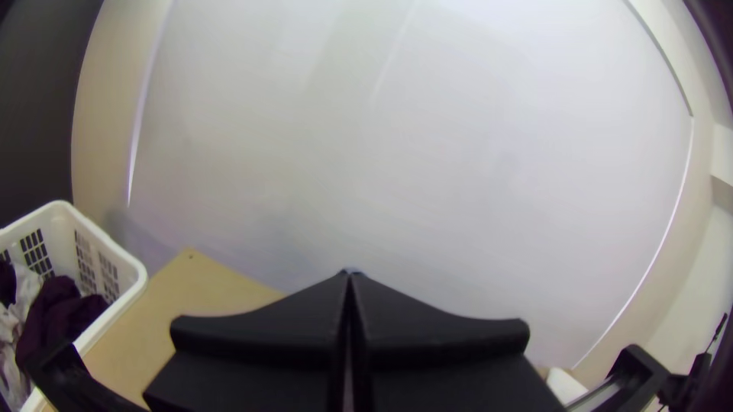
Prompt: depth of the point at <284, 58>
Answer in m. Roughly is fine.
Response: It's 0.47 m away.

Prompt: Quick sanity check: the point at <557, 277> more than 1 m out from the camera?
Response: No

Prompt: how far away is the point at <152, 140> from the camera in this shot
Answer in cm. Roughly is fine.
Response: I'd estimate 56 cm.

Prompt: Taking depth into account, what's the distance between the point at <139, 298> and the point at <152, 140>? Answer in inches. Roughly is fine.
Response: roughly 18 in

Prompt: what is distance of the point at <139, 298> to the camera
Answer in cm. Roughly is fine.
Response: 32 cm or so.

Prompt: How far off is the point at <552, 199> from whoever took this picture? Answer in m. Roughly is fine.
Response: 0.49 m or so.

